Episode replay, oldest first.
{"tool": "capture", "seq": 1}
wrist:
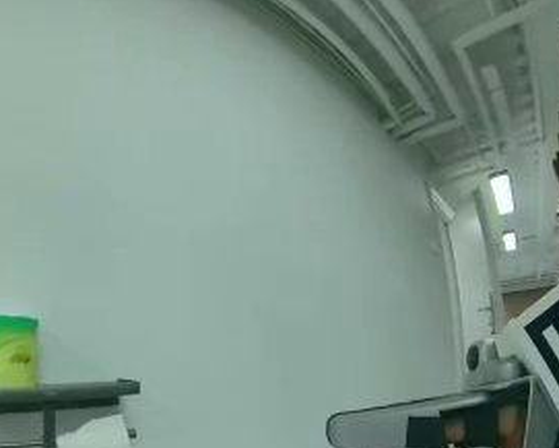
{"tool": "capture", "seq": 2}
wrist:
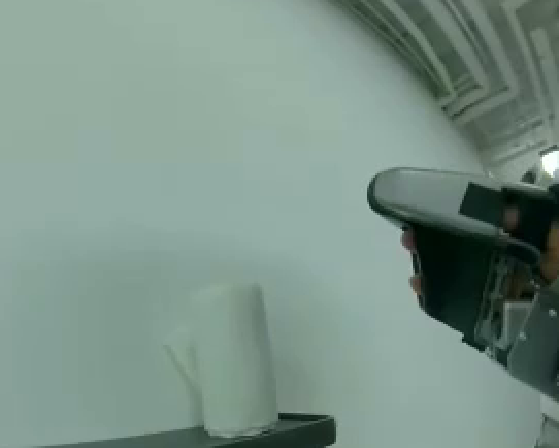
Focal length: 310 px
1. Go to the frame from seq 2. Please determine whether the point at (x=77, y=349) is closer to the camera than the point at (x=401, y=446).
yes
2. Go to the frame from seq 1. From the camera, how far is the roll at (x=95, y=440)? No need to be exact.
around 31 cm
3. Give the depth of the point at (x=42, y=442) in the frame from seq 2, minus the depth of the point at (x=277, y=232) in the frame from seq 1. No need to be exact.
-84 cm
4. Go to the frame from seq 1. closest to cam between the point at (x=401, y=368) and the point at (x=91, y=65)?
the point at (x=91, y=65)
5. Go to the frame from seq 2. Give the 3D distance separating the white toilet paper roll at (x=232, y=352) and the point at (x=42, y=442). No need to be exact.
around 16 cm
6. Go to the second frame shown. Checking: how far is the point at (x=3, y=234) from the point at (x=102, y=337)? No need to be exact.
around 12 cm
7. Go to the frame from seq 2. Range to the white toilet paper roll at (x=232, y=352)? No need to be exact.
around 21 cm
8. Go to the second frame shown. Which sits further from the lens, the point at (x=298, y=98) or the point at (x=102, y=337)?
the point at (x=298, y=98)
